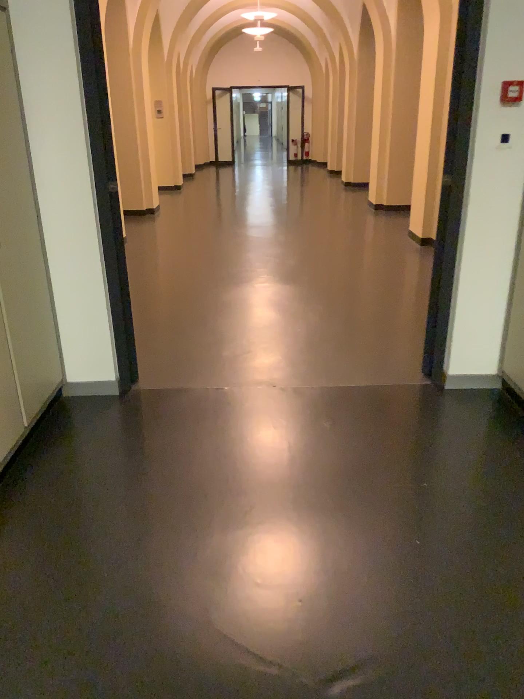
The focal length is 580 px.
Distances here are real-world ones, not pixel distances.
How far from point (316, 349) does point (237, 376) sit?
635mm

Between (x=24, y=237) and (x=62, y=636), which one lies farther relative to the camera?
(x=24, y=237)

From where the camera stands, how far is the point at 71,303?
2971 mm

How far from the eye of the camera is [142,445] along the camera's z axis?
8.73 ft

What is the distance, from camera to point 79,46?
2564 millimetres

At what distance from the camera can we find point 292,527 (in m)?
2.12

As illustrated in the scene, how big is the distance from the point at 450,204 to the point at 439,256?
0.97ft

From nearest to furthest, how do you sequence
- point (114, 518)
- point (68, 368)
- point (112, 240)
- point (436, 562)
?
point (436, 562) → point (114, 518) → point (112, 240) → point (68, 368)

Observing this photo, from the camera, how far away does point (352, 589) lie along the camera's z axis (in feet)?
6.00

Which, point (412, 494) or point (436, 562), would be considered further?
point (412, 494)

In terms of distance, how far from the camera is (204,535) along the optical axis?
2.08 metres

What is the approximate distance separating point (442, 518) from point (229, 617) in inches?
34.7

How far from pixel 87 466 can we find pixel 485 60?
2.54 metres

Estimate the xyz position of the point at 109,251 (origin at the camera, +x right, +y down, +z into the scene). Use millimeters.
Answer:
(-763, -456, 2904)

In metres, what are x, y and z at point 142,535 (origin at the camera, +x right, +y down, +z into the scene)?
(-0.43, 0.70, 2.09)

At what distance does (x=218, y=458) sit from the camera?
255 cm

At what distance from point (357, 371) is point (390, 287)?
1.75 meters

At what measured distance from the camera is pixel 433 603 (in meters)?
1.77

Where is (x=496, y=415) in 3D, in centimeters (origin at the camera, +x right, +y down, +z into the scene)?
(117, 36, 286)

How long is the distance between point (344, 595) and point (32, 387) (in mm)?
1660

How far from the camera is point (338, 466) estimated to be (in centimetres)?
247

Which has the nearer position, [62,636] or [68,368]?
[62,636]

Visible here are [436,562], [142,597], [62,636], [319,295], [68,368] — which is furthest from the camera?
[319,295]
